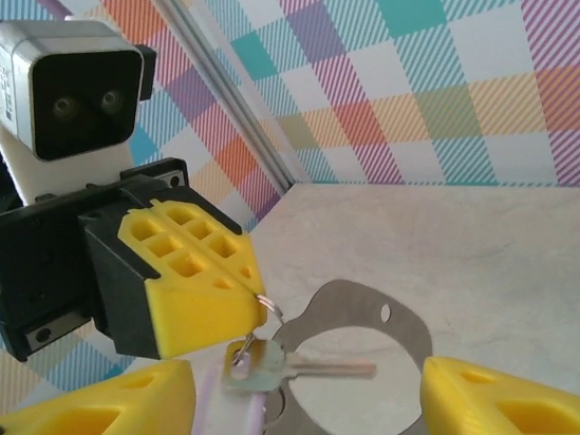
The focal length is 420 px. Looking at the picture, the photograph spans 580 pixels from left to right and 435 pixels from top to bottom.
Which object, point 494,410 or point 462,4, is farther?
point 462,4

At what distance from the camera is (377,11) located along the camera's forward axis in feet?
1.90

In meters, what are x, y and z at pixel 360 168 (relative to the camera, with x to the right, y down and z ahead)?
(0.143, -0.099, 0.839)

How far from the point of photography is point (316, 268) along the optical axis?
0.70 meters

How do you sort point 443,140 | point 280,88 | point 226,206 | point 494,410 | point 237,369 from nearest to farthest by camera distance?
point 494,410 < point 237,369 < point 443,140 < point 280,88 < point 226,206

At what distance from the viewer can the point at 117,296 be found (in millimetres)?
155

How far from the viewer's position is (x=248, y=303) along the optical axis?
5.80 inches

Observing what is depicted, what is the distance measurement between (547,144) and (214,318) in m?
0.57

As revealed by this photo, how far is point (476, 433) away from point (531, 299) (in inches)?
18.41

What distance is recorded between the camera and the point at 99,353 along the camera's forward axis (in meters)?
0.80

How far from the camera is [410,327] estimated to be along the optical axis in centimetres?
51.5

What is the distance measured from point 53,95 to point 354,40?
0.58 m

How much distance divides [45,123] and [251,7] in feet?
2.20

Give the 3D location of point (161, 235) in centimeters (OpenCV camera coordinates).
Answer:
(-4.9, 0.7, 15.9)

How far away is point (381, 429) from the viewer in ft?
1.43

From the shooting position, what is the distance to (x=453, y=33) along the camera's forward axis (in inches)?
21.02

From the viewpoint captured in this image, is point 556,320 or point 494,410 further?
point 556,320
